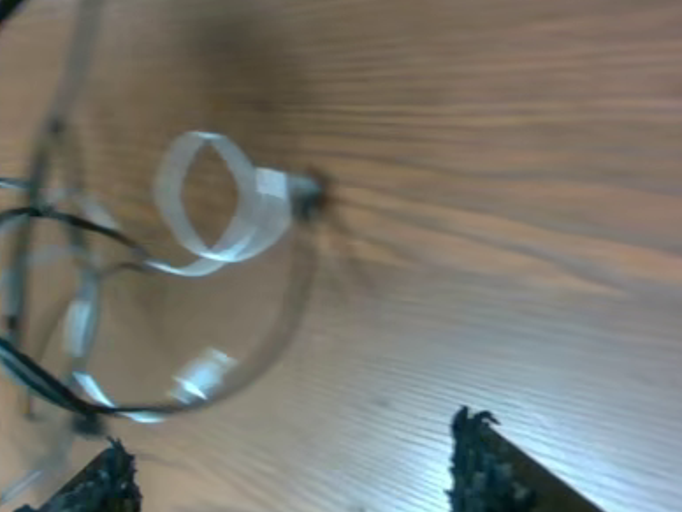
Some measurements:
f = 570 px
measured depth of pixel (554, 65) (centimetres): 29.2
pixel (491, 111) vs pixel (327, 199) farther: pixel (327, 199)
depth of pixel (565, 287) (centimetres): 28.6
depth at pixel (389, 437) (centimetres): 33.4
measured depth of pixel (633, 162) (centimetres): 27.3
range to pixel (563, 277) (centimetres): 28.7
pixel (565, 287)–pixel (327, 199) distance (centimetres): 14.6
